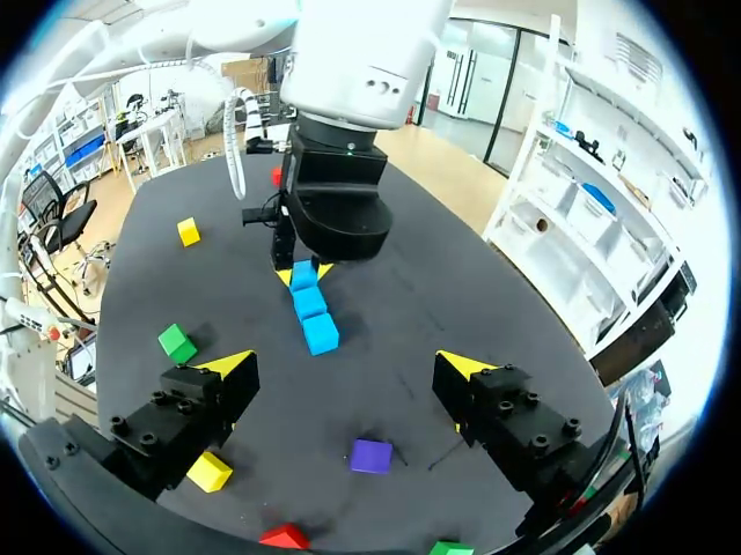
Starting at the camera, which would the arm touch after the longer straight move, the small blue cube at column 320, row 330 or the small purple cube at column 372, row 456?
the small blue cube
If the small purple cube at column 372, row 456 were nudged slightly to the right from the camera's view, would the small purple cube at column 372, row 456 and the green cube at column 176, row 343 end up further apart or closer together?
further apart
If this photo were rotated 180 degrees, which would then sit nearer the top edge, the small blue cube at column 320, row 330 or the small purple cube at column 372, row 456?
the small purple cube
Reading the image from its top edge downward, does the small purple cube at column 372, row 456 come before the small blue cube at column 320, row 330?
no
If something moved straight from the lens to each object at the same pace, which trip, to the small purple cube at column 372, row 456 or the small blue cube at column 320, row 330, would be quicker?
the small purple cube
The arm sets a ruler down so it separates the green cube at column 176, row 343 from the small purple cube at column 372, row 456. Which side of the ruler is the green cube at column 176, row 343 on in the image, left or right?
left
